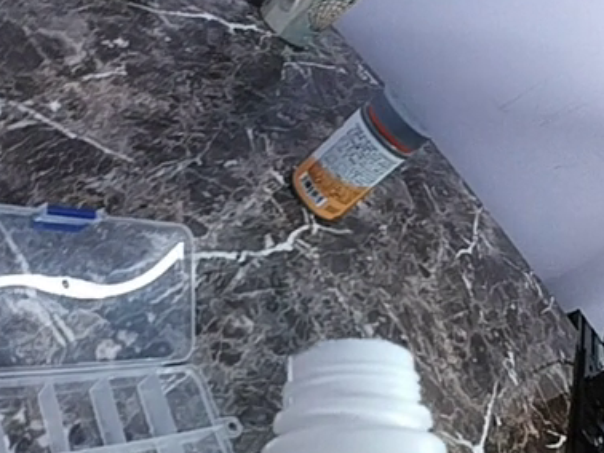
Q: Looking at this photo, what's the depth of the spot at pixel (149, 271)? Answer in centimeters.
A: Looks like 28.7 centimeters.
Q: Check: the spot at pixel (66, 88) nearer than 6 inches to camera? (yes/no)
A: No.
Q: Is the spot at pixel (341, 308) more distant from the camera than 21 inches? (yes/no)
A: No.
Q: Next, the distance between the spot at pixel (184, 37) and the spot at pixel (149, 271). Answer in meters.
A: roughly 0.260 meters
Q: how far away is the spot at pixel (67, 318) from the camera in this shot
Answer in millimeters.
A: Approximately 237 millimeters.
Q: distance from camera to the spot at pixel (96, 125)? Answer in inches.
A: I'd say 12.8 inches.
